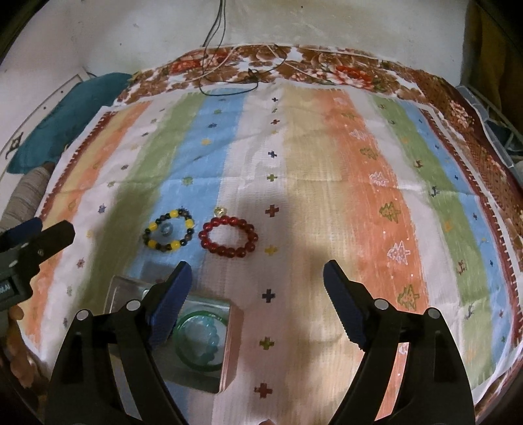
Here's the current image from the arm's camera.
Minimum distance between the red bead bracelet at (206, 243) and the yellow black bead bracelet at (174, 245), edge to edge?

About 1.0 cm.

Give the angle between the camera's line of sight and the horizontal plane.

About 57°.

